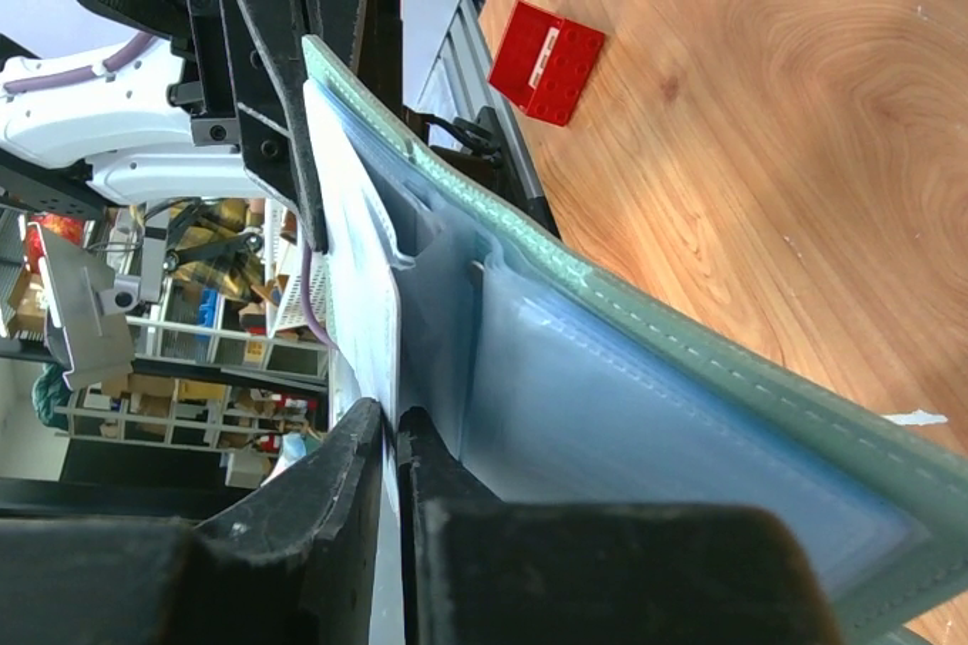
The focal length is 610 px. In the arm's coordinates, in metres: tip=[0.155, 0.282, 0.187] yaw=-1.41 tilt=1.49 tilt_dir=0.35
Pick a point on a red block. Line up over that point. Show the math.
Red block: pixel (548, 50)
Where the gripper would land: (863, 483)
Error right in the image ≈ -0.097 m
Error up in the image ≈ 0.333 m
Image right, in the arm's axes = (cos(yaw), sin(yaw)) = (cos(-1.41), sin(-1.41)) = (0.160, -0.987)
Image up, in the arm's axes = (-sin(yaw), cos(yaw)) = (0.987, 0.160)
Move = error right * image right + error up * image up = -0.097 * (0.160, -0.987) + 0.333 * (0.987, 0.160) = (0.313, 0.149) m
Goal = tip + move = (0.155, 0.282) + (0.313, 0.149) = (0.468, 0.431) m
Distance to move = sqrt(0.313^2 + 0.149^2) = 0.347 m
Already lined up (within 0.02 m)? 0.347 >= 0.02, so no
